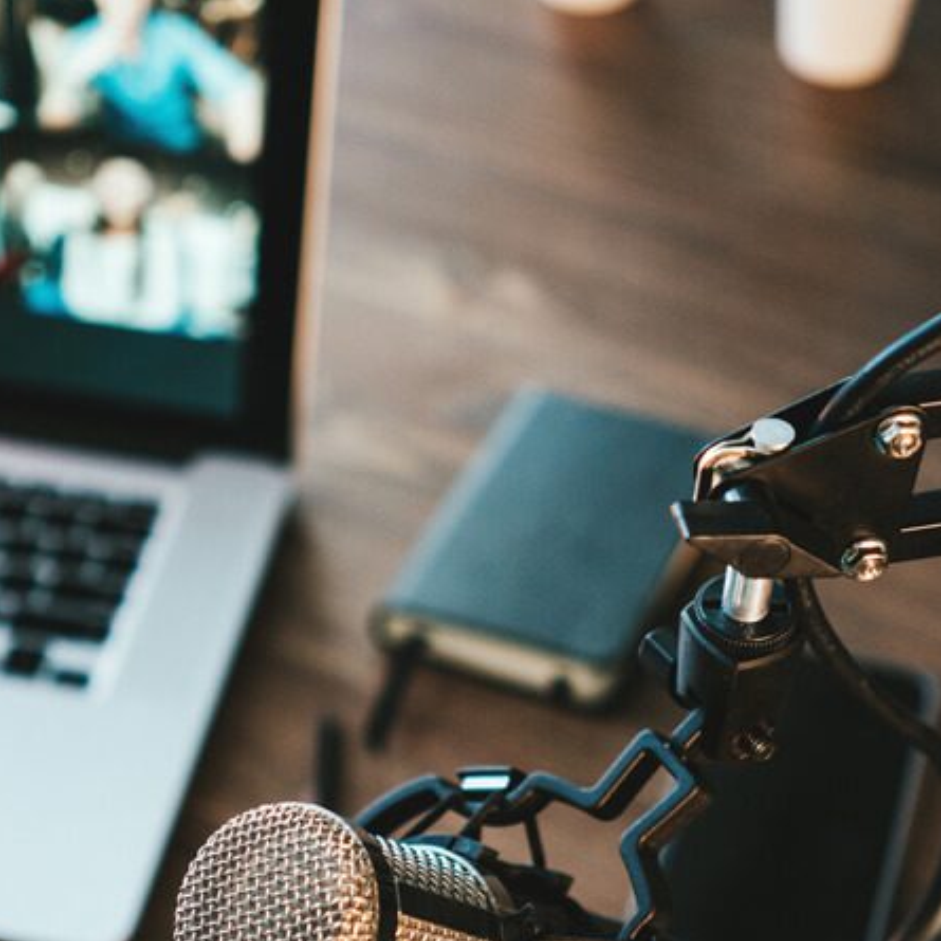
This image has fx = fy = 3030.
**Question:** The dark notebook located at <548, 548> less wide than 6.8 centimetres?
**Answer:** No.

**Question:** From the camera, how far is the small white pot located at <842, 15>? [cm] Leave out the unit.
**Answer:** 144.5

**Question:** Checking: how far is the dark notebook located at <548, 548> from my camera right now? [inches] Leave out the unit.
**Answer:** 45.8

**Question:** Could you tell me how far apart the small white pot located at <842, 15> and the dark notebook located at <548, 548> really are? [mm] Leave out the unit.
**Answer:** 409

